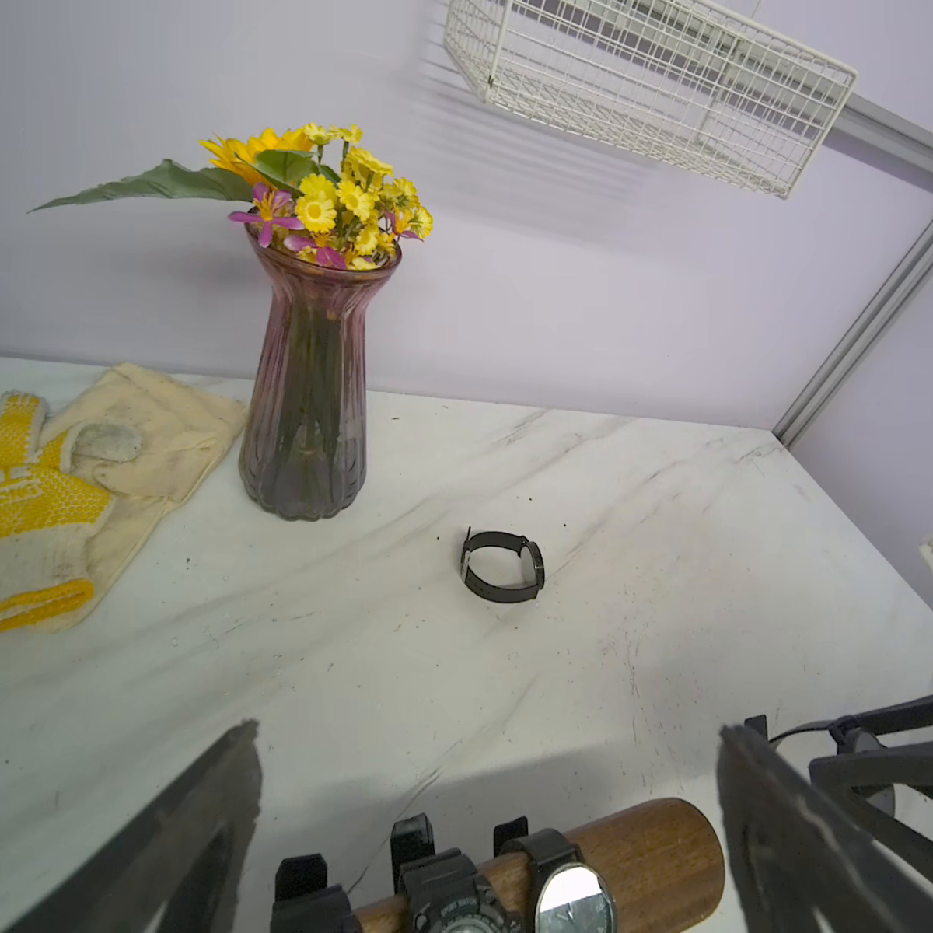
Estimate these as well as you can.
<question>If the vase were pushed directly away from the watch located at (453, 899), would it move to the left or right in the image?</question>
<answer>left</answer>
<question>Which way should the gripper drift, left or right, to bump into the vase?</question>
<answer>left</answer>
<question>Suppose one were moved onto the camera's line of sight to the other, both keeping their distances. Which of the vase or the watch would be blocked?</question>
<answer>the vase</answer>
